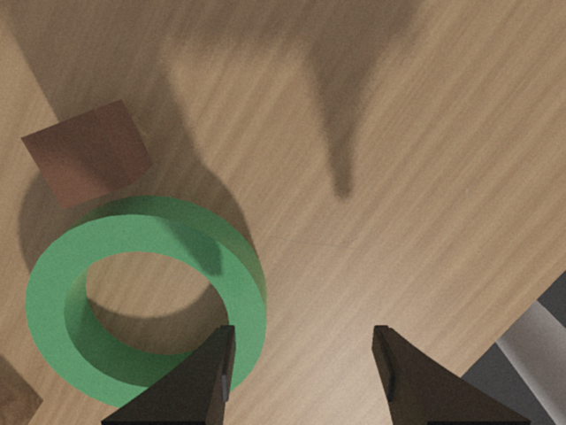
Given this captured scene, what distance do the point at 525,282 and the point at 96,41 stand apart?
233 millimetres

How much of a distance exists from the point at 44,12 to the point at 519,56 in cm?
19.5

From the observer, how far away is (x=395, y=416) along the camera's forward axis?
0.145m

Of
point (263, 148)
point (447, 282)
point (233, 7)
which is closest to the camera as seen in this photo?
point (233, 7)

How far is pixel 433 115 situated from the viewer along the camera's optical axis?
0.185 m

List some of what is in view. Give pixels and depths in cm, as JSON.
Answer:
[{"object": "block", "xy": [89, 154], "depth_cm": 15.8}]

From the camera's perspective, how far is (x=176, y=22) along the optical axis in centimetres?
16.9

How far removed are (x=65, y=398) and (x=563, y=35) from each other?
0.309 m

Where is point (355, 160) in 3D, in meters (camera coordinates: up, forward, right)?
(0.024, 0.192, 0.033)

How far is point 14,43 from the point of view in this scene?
0.171 m

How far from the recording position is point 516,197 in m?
0.200

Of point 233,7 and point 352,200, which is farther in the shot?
point 352,200

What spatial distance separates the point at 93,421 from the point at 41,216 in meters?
0.132

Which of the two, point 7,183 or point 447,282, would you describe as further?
point 447,282

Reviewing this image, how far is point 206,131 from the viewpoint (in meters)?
0.186

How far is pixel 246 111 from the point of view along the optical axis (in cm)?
18.3

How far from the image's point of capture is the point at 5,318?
0.221 m

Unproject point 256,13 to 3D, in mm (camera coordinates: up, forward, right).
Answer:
(80, 169, -11)
